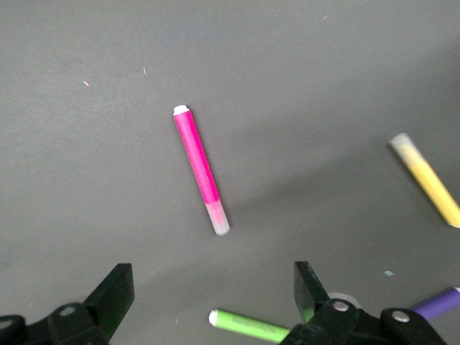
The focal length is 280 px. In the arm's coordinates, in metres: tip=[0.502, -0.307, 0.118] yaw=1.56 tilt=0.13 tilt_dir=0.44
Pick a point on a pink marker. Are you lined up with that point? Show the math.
Pink marker: at (199, 168)
Going straight down, the gripper lands at: (214, 211)
Offset right in the picture ≈ -0.013 m
Offset up in the picture ≈ 0.045 m
Picture right, in the arm's axes = (cos(yaw), sin(yaw)) = (cos(1.56), sin(1.56)) = (0.011, 1.000)
Picture up, in the arm's axes = (-sin(yaw), cos(yaw)) = (-1.000, 0.011)
Move = offset right · picture right + offset up · picture up = -0.013 · (0.011, 1.000) + 0.045 · (-1.000, 0.011) = (-0.045, -0.013) m
New position = tip + move = (0.502, -0.307) + (-0.045, -0.013) = (0.457, -0.320) m
Distance to move = √((-0.045)² + (-0.013)²) = 0.047 m
Lined up (within 0.02 m)? 0.047 ≥ 0.02, so no
